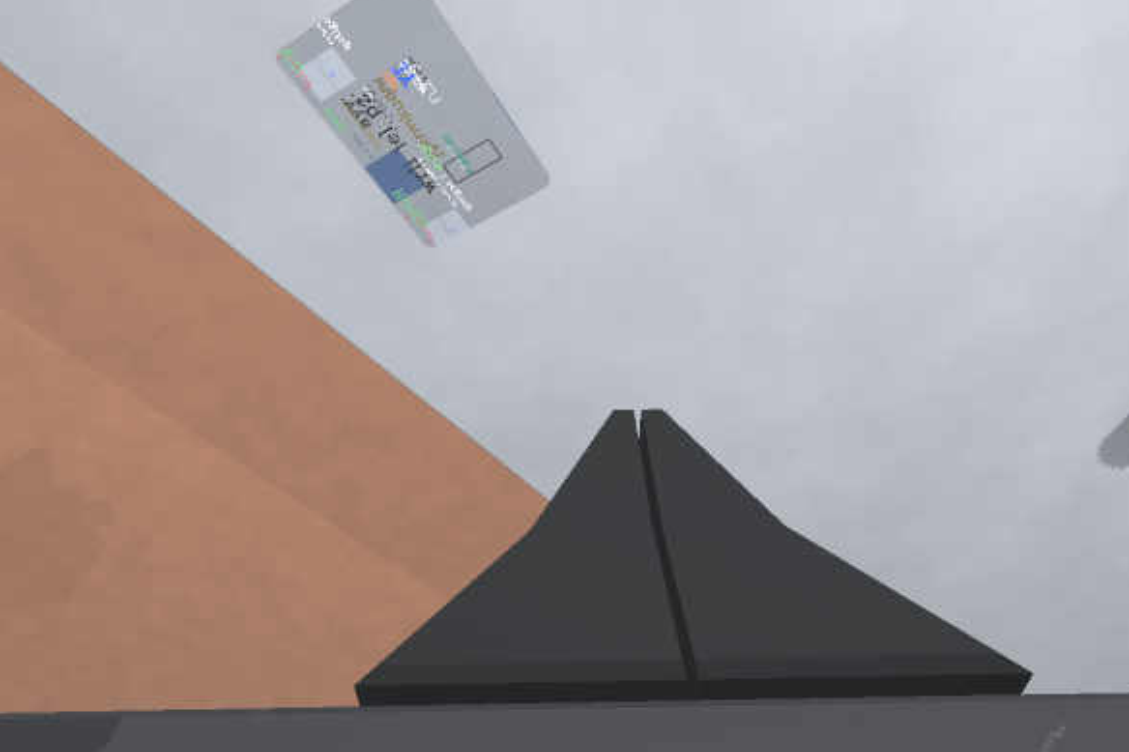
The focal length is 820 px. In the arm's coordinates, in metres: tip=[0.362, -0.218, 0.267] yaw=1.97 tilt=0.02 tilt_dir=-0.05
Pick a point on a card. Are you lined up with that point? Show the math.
Card: pixel (414, 109)
Where the gripper would land: (587, 8)
Gap right in the picture ≈ -0.058 m
Gap up in the picture ≈ -0.032 m
Picture right, in the arm's axes = (cos(yaw), sin(yaw)) = (cos(1.97), sin(1.97)) = (-0.389, 0.921)
Picture up, in the arm's axes = (-sin(yaw), cos(yaw)) = (-0.921, -0.389)
Move = gap right * picture right + gap up * picture up = -0.058 * (-0.389, 0.921) + (-0.032) * (-0.921, -0.389) = (0.052, -0.041) m
New position = tip + move = (0.362, -0.218) + (0.052, -0.041) = (0.414, -0.259) m
Distance to move = sqrt(0.052^2 + (-0.041)^2) = 0.066 m
Lined up (within 0.02 m)? 0.066 >= 0.02, so no
